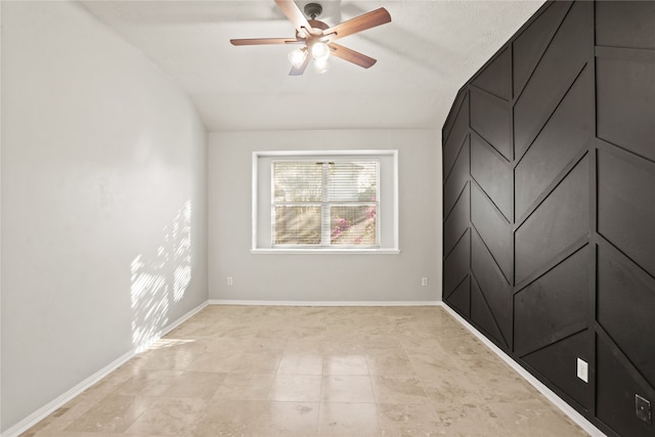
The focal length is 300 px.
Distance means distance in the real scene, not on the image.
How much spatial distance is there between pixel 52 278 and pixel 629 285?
10.8ft

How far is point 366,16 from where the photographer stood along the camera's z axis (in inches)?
74.5

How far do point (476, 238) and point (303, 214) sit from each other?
8.07ft

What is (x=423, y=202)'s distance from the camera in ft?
14.0

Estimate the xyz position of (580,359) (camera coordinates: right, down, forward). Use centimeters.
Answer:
(151, 84, 179)

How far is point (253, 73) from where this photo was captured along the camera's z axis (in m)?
3.23

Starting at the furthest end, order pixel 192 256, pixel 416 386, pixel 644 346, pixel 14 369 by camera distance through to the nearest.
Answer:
1. pixel 192 256
2. pixel 416 386
3. pixel 14 369
4. pixel 644 346

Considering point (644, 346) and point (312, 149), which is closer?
point (644, 346)

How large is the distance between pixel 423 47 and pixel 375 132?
5.24ft

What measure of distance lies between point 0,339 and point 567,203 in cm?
338

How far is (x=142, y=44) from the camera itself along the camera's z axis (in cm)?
268

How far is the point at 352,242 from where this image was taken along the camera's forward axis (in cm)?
461

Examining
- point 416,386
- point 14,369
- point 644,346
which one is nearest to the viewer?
point 644,346

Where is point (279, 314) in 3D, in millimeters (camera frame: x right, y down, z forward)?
(-615, 1242, 3865)

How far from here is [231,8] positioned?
2.23 metres

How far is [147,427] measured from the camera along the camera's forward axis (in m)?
1.75

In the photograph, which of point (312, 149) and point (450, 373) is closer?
point (450, 373)

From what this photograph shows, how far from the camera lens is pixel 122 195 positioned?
2547mm

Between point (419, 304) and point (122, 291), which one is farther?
point (419, 304)

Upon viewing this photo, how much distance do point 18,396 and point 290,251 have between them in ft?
9.66

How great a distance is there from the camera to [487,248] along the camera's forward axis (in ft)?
9.63

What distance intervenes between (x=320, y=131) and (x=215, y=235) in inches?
84.5

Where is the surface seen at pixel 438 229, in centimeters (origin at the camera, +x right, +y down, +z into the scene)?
(158, 16, 427)
